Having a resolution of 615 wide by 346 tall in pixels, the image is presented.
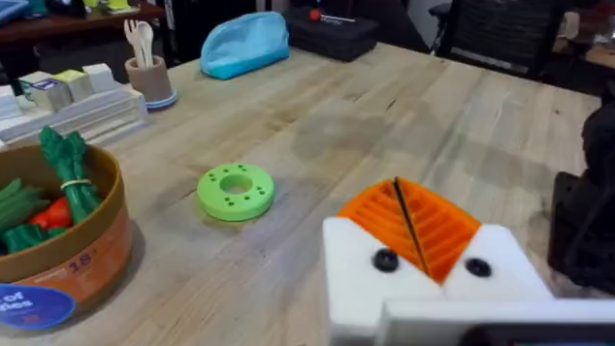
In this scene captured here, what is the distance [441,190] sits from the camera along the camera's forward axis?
465mm

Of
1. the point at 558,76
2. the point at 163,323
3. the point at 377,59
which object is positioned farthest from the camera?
the point at 558,76

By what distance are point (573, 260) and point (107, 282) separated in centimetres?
44.6

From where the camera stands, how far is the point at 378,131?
57.6cm

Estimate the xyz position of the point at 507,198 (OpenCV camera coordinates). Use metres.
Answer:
(0.262, 0.033, 0.463)

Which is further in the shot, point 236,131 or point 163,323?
point 236,131

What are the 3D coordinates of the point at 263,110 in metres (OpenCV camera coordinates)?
(-0.075, -0.105, 0.601)

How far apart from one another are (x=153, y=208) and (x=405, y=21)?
1784mm

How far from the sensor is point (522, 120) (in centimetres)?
64.6

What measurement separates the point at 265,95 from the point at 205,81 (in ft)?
0.41

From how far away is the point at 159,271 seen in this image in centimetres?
33.2

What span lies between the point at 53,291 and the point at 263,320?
0.16 metres

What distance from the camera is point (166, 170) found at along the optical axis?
454mm

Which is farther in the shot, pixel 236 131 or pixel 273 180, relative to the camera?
pixel 236 131

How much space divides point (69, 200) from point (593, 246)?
1.606ft

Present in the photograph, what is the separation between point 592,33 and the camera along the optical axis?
1553mm

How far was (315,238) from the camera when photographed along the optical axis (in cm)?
37.9

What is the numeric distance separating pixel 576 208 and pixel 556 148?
203 mm

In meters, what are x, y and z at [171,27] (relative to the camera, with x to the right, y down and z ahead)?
(-1.009, -1.077, 2.618)

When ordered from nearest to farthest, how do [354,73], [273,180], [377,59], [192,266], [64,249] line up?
[64,249] → [192,266] → [273,180] → [354,73] → [377,59]

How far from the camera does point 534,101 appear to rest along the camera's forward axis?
72.4 cm

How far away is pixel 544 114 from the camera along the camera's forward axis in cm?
67.2

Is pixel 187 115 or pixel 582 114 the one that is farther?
pixel 582 114
